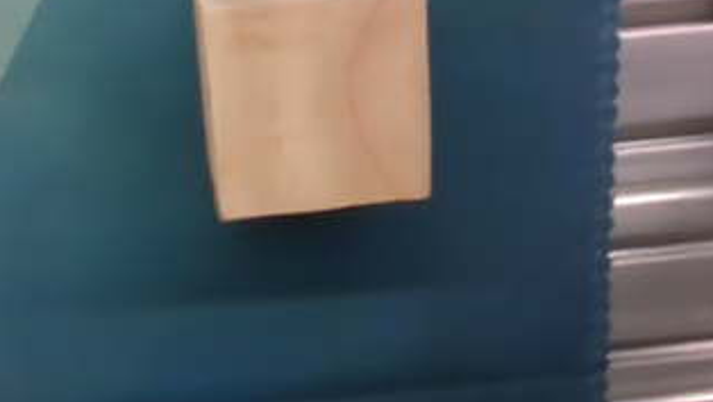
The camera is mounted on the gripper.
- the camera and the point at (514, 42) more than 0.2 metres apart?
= Yes.
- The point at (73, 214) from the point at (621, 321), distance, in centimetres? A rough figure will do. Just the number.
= 20
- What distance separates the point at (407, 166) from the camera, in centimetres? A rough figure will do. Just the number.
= 28
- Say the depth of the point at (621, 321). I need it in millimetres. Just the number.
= 382
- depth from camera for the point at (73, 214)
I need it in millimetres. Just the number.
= 329
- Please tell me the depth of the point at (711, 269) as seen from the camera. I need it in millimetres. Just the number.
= 383
